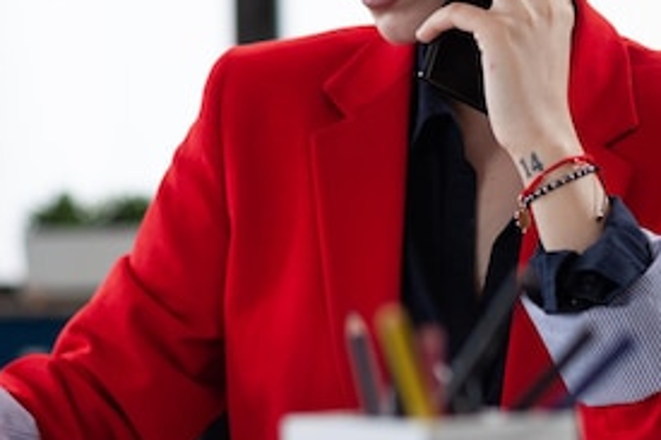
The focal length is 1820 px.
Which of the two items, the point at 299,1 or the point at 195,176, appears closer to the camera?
the point at 195,176

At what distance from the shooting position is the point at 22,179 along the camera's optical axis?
14.8 ft

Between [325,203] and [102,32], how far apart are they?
3.01 m

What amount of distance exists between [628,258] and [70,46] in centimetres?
345

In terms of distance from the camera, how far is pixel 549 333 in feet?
3.69

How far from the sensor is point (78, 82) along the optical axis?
4.45 m

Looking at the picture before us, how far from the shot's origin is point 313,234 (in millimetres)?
1510

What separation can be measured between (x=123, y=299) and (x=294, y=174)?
0.58 feet

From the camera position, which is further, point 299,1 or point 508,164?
point 299,1

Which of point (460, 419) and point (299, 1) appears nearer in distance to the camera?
point (460, 419)

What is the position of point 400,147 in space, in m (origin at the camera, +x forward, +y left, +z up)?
(1.53, -0.06, 0.06)

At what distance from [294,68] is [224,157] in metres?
0.11

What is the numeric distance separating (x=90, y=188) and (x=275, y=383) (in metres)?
2.99

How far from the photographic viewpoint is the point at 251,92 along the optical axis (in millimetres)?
1587

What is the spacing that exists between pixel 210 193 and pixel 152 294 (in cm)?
10

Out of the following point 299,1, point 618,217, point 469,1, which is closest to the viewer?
point 618,217

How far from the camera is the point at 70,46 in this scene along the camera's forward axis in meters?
4.46

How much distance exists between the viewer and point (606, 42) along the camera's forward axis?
1.56 meters

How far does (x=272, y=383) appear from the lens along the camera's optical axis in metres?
1.48

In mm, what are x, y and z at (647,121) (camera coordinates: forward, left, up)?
(1509, -266, 82)

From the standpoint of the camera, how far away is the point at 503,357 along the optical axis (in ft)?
4.71

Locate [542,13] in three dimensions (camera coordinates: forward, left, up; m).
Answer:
(1.38, -0.16, 0.16)

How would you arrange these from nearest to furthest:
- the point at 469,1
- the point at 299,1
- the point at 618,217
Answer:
the point at 618,217, the point at 469,1, the point at 299,1
